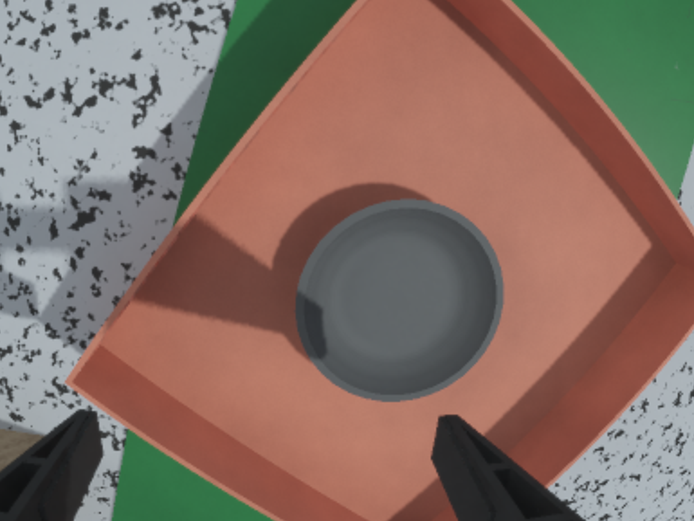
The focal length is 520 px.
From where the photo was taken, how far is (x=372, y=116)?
7.06 inches

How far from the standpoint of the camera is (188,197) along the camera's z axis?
182mm

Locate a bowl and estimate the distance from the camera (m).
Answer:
[399, 300], 0.194 m

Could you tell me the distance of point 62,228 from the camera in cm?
18.0

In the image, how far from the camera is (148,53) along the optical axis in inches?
6.61

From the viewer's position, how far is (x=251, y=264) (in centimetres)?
18.8

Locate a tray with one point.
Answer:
[348, 145]

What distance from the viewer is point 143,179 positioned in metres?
0.180

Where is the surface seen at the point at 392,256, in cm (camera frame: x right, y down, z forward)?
(1.6, -0.1, 18.9)

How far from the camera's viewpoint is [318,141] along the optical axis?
0.179 meters

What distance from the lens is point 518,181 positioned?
0.192m

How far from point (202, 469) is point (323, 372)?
5.8cm

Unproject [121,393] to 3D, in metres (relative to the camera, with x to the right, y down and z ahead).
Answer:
(-0.083, 0.050, 0.175)
